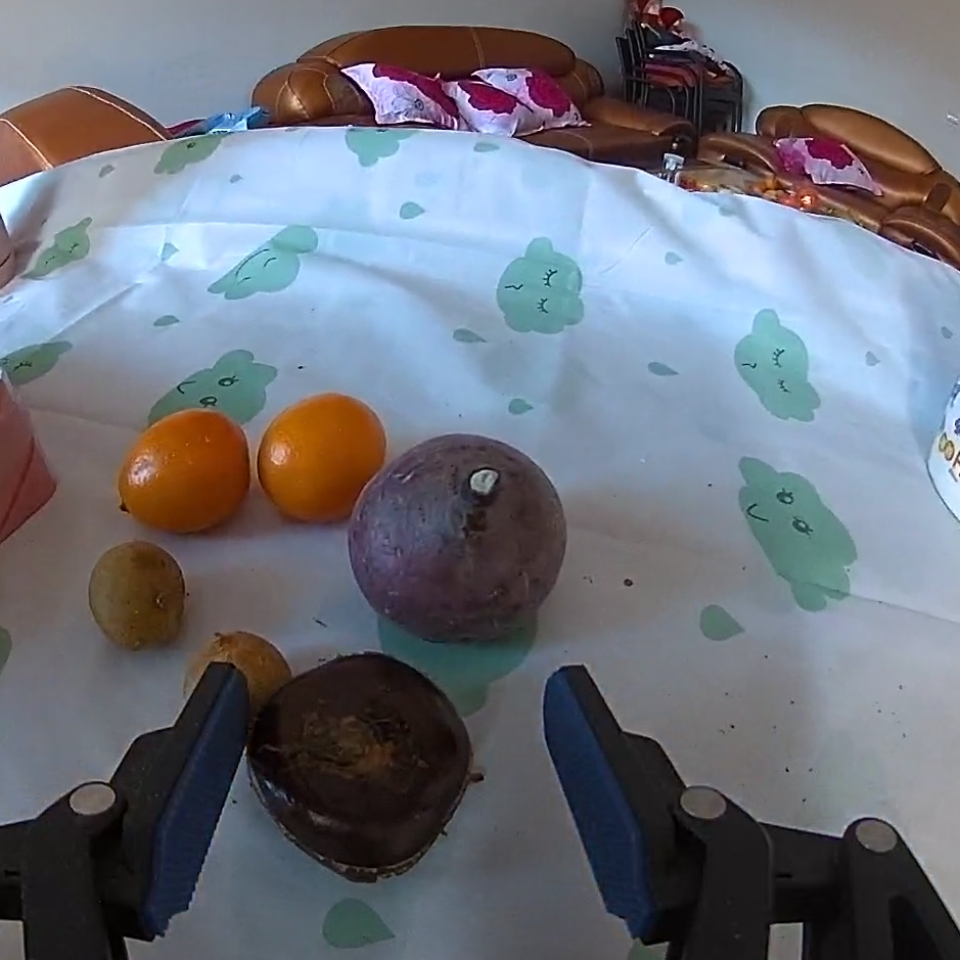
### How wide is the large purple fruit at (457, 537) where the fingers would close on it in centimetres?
4.9

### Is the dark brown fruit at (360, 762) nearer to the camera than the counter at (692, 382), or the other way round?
dark brown fruit

